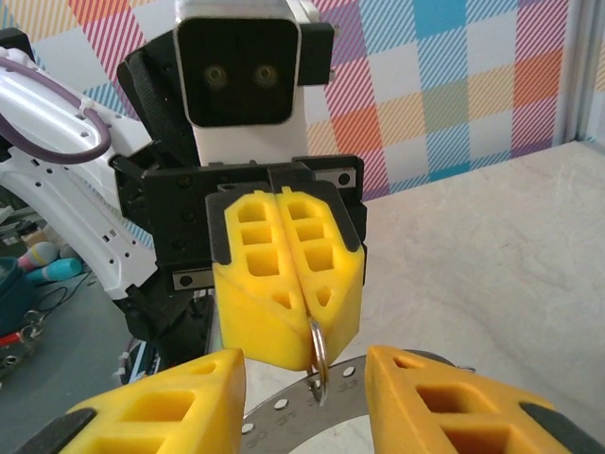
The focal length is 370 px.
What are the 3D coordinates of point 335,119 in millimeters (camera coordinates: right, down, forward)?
(70, -204, 698)

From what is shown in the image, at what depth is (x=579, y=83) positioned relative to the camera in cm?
68.3

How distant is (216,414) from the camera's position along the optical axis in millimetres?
68

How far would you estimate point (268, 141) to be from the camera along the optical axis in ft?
0.537

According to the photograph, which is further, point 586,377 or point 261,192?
point 586,377

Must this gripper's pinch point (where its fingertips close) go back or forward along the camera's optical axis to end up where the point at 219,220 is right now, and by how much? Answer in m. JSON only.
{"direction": "forward", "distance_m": 0.036}

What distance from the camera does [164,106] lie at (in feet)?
0.672

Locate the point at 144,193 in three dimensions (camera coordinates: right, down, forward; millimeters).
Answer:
(-62, -14, 150)

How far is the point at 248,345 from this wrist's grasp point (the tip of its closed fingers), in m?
0.027

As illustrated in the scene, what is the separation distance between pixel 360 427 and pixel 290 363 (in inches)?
13.23

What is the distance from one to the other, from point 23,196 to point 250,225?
38.1cm

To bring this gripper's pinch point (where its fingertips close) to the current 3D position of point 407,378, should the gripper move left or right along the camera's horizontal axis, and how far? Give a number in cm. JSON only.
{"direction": "right", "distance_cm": 2.0}

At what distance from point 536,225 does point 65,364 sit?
76.0cm

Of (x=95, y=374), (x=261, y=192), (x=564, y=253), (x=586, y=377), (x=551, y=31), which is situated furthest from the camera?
(x=551, y=31)

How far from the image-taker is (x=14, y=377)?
0.592 meters

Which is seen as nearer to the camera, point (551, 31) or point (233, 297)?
point (233, 297)

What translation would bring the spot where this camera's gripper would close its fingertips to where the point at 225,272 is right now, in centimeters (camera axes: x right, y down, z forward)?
(-2.3, -2.2, 1.8)

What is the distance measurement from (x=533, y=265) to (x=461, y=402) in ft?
1.673

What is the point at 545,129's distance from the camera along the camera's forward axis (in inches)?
29.65

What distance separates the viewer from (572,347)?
1.288 feet

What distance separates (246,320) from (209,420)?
0.155ft

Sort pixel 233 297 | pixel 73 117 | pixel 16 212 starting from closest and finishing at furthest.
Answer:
pixel 233 297, pixel 73 117, pixel 16 212

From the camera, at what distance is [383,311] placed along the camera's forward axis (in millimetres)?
501

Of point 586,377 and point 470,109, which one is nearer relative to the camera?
point 586,377

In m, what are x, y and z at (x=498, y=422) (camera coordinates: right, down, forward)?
(0.032, 0.031, 0.059)

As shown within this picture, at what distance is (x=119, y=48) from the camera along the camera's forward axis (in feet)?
1.982

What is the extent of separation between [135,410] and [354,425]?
37.6cm
